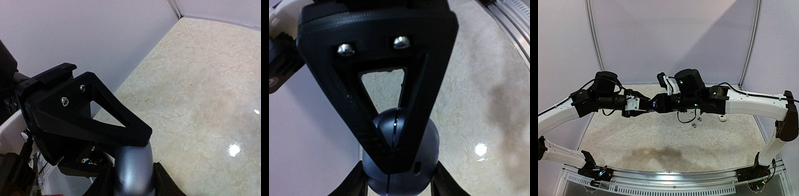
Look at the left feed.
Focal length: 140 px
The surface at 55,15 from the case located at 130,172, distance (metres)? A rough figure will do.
around 0.54 m
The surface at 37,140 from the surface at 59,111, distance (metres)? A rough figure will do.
around 0.06 m
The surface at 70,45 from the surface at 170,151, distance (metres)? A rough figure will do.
around 0.50 m
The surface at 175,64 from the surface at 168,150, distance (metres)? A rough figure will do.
around 0.31 m
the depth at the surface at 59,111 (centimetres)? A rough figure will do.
around 8 cm
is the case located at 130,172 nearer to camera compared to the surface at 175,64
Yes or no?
yes
